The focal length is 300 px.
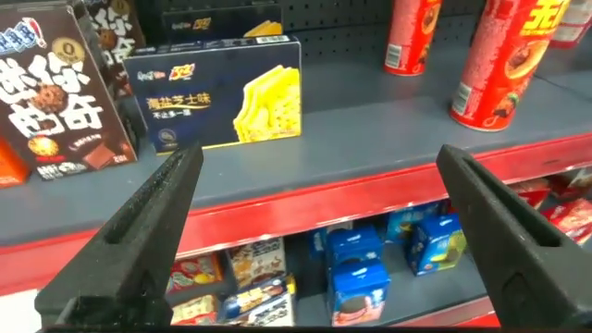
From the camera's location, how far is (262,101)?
1.035ft

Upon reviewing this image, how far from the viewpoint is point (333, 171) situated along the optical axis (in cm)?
30.7

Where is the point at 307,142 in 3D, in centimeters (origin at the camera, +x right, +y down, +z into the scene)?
(1.3, -3.0, 34.6)

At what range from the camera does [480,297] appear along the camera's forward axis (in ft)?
2.09

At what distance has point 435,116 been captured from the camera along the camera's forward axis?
0.39 metres

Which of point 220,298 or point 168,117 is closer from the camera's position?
point 168,117

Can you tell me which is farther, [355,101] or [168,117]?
[355,101]

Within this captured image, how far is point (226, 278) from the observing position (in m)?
0.60

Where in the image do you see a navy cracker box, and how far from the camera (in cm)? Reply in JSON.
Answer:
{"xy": [227, 92], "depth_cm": 30.0}

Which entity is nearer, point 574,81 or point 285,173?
point 285,173

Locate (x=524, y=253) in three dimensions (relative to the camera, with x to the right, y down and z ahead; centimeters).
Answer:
(5.7, 2.1, 7.6)

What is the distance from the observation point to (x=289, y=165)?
0.32 metres

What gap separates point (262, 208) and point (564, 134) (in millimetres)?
372

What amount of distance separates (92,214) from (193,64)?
0.16 m

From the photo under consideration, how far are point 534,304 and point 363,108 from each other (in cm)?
35.5

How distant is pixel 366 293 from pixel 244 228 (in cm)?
33.0

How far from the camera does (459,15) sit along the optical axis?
57.8cm

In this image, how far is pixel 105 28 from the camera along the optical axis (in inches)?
14.75
